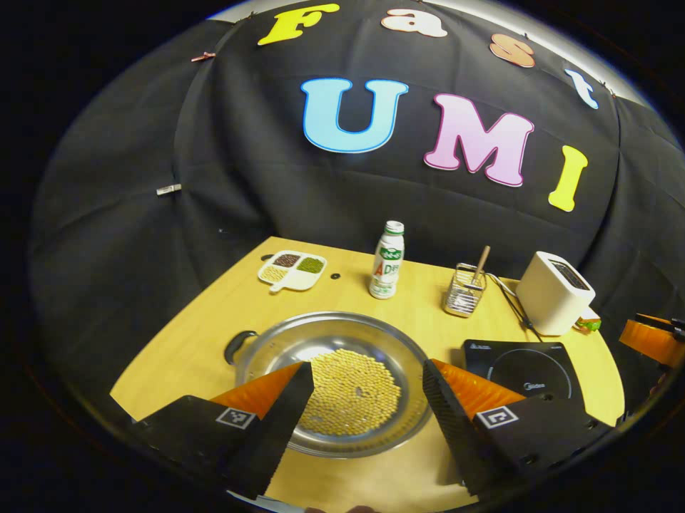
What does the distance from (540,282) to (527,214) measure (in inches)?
11.64

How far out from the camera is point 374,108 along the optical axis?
555mm

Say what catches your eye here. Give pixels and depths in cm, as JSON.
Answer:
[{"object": "short black handle", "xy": [237, 345], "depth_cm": 33.4}, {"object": "steel pot", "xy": [336, 335], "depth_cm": 37.5}, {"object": "black induction cooktop", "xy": [521, 367], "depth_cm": 26.0}]

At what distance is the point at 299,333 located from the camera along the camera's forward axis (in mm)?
359

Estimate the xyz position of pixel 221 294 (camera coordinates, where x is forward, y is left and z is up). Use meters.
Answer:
(0.493, 0.296, -0.102)

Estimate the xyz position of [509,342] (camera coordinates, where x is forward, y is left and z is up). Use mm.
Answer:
(319, -314, -187)

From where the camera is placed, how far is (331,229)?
2.540 feet

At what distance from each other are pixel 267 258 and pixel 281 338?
0.376m

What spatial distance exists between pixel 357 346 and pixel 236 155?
77.0 centimetres

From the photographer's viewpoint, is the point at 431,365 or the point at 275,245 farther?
the point at 275,245

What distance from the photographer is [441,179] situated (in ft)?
2.056

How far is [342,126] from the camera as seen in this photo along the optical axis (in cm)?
60.0

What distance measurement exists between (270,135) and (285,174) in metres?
0.169

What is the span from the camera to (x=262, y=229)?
2.618 ft

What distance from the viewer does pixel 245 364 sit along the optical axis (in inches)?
10.55

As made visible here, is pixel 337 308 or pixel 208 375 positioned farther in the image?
pixel 337 308

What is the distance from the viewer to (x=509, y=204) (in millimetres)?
575
